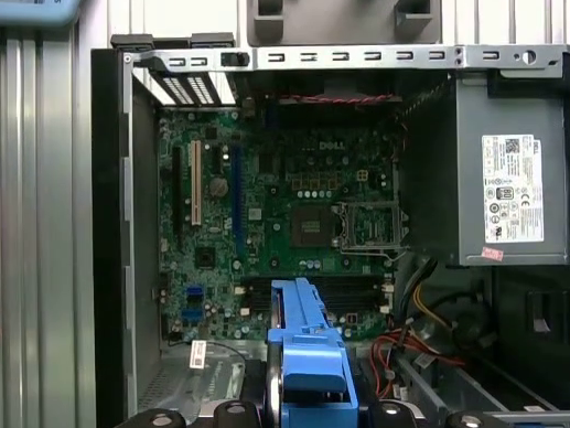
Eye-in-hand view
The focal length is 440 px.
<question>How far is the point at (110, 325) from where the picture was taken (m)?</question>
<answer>0.296</answer>
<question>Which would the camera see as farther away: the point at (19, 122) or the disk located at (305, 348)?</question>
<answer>point at (19, 122)</answer>
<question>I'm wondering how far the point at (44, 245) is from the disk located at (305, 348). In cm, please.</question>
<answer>43.2</answer>
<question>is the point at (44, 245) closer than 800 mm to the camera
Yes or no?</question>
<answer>Yes</answer>
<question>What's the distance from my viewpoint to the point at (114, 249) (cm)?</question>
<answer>29.6</answer>
